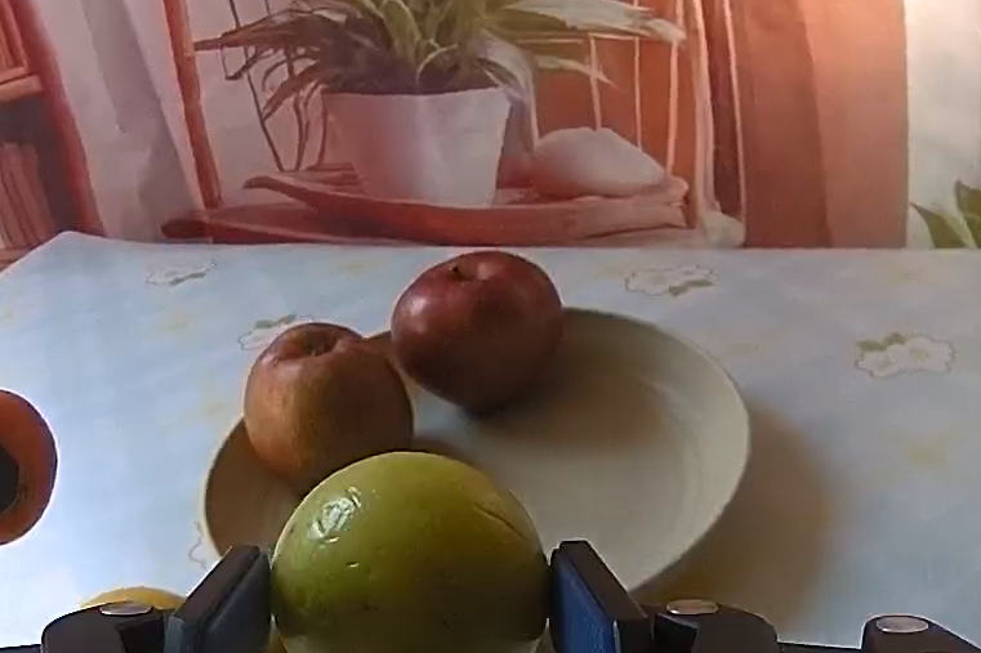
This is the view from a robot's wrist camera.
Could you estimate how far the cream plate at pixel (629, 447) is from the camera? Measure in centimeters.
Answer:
34.7 centimeters
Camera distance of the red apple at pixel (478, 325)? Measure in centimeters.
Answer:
36.1 centimeters
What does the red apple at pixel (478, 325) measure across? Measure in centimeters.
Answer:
6.3 centimeters
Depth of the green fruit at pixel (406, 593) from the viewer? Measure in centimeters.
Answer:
13.0 centimeters
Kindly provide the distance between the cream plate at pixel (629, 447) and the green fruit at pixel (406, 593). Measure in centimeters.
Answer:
23.1 centimeters
